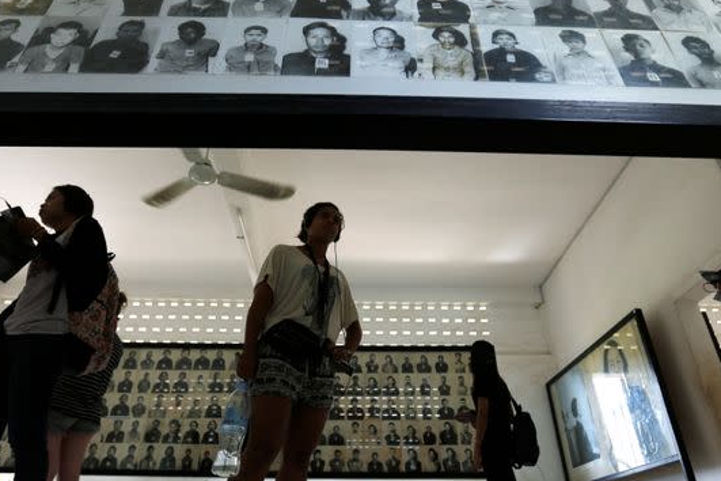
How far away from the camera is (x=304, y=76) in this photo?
145 cm

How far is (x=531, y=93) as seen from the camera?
145 cm

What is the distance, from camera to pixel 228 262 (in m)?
6.25

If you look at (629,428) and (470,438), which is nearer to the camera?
(629,428)

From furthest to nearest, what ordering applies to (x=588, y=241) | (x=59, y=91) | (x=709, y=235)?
(x=588, y=241) > (x=709, y=235) > (x=59, y=91)

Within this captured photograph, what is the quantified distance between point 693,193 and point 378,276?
3.63 meters

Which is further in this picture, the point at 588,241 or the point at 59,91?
the point at 588,241

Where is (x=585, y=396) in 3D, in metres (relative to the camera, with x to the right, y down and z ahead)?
(2.26, 1.57, 5.13)

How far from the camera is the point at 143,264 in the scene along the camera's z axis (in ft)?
20.5

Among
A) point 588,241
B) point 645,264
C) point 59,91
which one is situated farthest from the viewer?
point 588,241

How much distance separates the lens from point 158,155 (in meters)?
4.63

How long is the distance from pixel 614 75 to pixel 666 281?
3237 mm

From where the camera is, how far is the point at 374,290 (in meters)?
6.71

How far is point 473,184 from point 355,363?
2.49 metres

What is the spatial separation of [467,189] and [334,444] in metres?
3.09

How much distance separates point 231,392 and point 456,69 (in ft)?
16.7

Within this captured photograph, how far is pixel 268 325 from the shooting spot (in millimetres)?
1582

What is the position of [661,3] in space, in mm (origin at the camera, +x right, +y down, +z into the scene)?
(993, -779, 1737)

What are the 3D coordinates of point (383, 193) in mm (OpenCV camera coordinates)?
(231, -471, 5270)

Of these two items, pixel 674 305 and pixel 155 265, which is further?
pixel 155 265

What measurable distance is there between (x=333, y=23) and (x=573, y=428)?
203 inches

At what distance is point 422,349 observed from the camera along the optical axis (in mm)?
6127

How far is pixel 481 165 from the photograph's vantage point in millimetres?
4865
